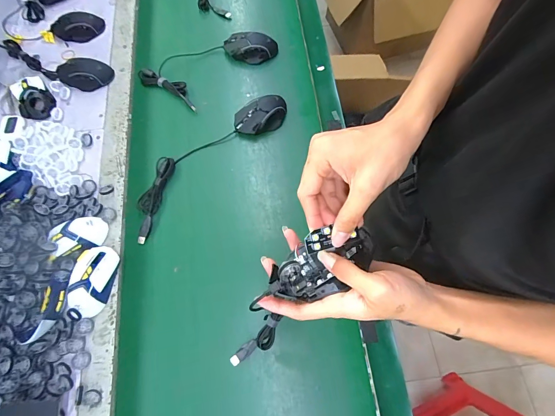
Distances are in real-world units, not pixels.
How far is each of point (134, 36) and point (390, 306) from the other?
0.80 metres

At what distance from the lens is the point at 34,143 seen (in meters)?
0.63

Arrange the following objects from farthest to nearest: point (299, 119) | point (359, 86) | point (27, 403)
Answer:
point (359, 86)
point (299, 119)
point (27, 403)

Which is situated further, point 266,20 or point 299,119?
point 266,20

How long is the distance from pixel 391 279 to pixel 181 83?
1.963ft

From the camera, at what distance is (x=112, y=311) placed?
1.761ft

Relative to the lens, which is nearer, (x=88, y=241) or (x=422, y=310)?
(x=422, y=310)

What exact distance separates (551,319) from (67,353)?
0.63 meters

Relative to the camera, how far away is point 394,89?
1.15 m

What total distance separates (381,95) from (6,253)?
1.15 meters

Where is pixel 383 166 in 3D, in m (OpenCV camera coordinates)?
(0.090, -0.035, 0.267)

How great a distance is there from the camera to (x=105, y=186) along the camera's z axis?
60.7 centimetres

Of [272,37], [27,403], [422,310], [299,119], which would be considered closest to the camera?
[422,310]

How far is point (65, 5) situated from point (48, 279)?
669 millimetres

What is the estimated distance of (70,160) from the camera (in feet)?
2.04

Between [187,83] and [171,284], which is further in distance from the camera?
[187,83]

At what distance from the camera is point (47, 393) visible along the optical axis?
1.561 ft

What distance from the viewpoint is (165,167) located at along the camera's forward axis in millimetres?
615

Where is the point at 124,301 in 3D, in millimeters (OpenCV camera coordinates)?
(-262, 161, 545)

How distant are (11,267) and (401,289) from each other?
0.58 m

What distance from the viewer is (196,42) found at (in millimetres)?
724

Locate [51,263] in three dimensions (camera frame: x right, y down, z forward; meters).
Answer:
(-0.376, 0.092, 0.528)

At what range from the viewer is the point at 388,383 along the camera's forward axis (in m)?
0.50
